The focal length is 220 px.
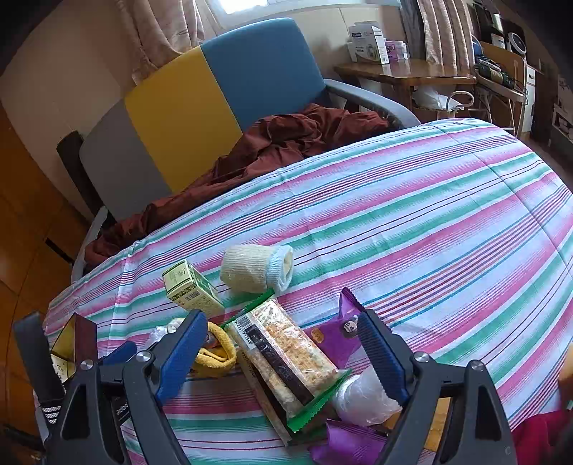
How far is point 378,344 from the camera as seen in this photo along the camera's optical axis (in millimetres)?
83

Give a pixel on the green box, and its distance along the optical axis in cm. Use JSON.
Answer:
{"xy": [191, 288], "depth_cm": 18.9}

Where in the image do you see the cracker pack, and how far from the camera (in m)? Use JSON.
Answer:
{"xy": [286, 354], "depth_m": 0.152}

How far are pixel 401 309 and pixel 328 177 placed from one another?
0.710ft

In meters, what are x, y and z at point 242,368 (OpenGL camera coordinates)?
(-0.035, -0.107, -0.176)

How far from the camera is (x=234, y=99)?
660mm

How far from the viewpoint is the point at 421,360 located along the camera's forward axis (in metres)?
0.06

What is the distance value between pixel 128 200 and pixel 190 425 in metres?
1.00

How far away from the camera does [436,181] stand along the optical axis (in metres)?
0.24

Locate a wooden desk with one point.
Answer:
(404, 71)

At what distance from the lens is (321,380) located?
13.4 cm

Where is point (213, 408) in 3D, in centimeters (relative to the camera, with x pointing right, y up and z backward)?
(-6.8, -15.8, -17.0)

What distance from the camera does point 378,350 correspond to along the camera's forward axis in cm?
8.3

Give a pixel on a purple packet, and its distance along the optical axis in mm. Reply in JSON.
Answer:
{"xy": [336, 332], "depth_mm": 157}

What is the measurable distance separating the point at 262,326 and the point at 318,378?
0.06m

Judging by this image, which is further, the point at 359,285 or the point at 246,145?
the point at 246,145

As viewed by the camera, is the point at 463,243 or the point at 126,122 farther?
the point at 126,122

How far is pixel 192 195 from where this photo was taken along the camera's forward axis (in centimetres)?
39.5

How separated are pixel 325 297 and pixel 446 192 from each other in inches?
8.55

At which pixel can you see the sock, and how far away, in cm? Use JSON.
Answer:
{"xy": [258, 266], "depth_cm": 20.7}

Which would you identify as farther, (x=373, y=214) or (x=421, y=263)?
(x=373, y=214)

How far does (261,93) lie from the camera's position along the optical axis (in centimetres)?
65.9
